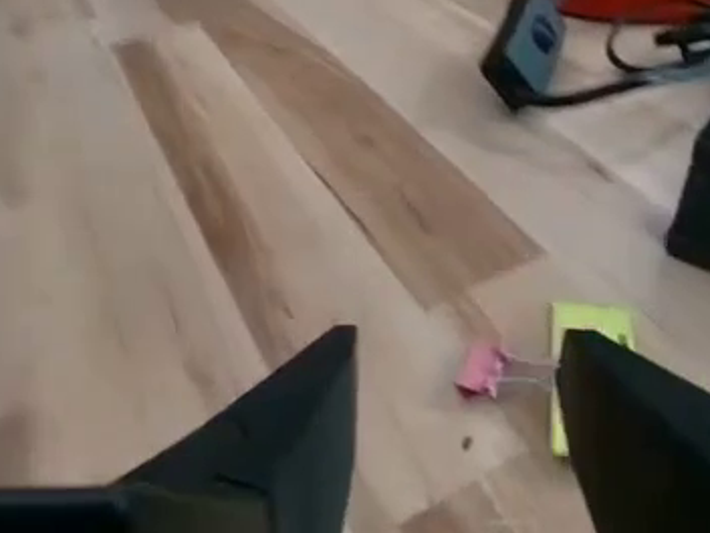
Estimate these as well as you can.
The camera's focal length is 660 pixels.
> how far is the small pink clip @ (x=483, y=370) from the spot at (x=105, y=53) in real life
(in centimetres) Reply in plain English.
A string stretched from the spot at (x=105, y=53) to the small pink clip @ (x=483, y=370) would measure 25.2 cm.
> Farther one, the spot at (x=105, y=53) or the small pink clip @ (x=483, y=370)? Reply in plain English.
Comparing how far the spot at (x=105, y=53) and the small pink clip @ (x=483, y=370) are from the camera, the farther is the spot at (x=105, y=53).
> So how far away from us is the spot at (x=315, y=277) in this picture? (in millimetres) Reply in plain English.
The estimated depth of the spot at (x=315, y=277) from the camera is 196 mm.
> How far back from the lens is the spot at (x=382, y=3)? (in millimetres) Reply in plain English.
The range from the camera to the spot at (x=382, y=3) is 339 mm.
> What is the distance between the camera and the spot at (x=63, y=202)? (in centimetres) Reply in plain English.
Along the camera's viewing axis, the spot at (x=63, y=202) is 23.4 cm out.
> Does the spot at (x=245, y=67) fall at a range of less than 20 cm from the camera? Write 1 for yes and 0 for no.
0
